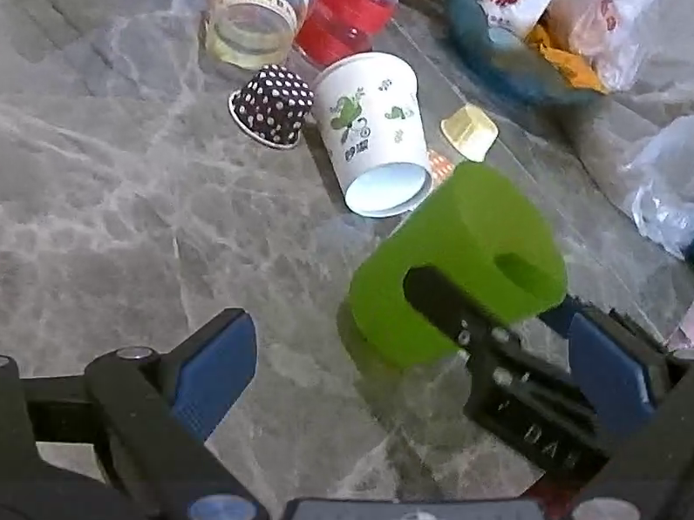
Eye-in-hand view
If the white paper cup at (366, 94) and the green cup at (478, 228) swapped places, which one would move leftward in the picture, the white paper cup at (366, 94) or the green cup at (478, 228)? the green cup
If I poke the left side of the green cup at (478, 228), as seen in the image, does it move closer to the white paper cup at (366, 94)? no
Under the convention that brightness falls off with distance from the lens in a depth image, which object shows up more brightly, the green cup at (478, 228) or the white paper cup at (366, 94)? the green cup
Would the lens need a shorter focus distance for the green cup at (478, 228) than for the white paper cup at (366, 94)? yes
